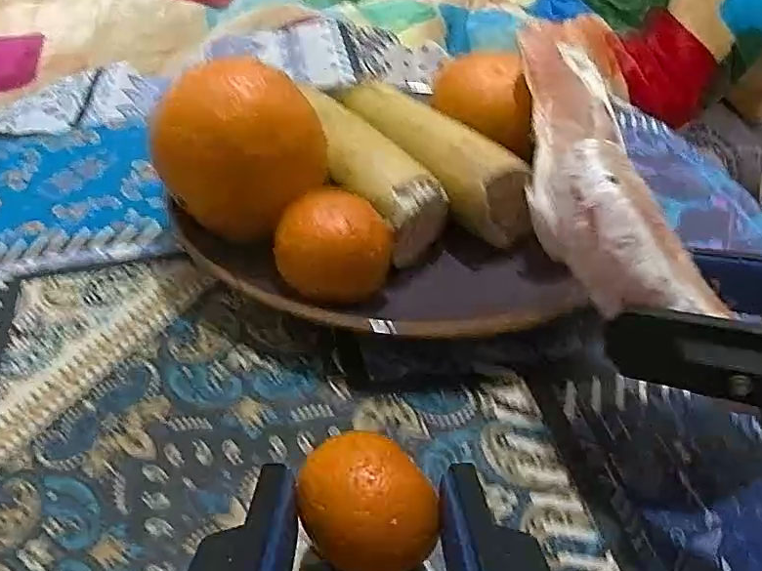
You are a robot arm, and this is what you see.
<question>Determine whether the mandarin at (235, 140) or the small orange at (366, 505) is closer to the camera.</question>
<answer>small orange</answer>
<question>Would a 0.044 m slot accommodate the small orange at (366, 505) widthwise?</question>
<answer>Yes.</answer>
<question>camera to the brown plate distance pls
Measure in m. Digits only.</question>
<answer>0.211</answer>
